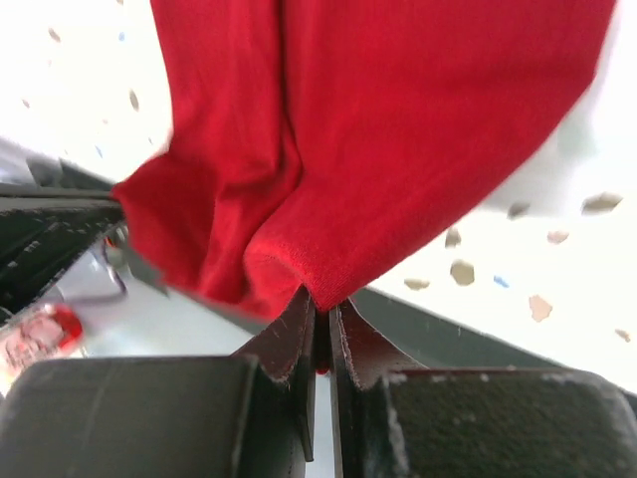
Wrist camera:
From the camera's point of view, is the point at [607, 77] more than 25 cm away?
no
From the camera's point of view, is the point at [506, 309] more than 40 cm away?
no
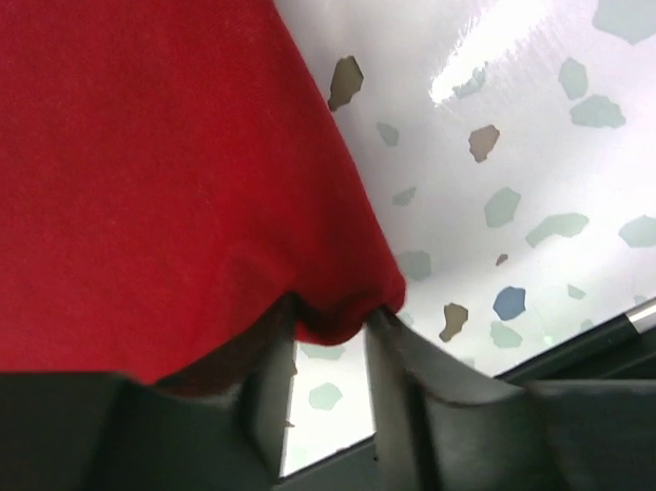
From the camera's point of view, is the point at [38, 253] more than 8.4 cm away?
yes
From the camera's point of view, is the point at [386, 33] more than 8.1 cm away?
yes
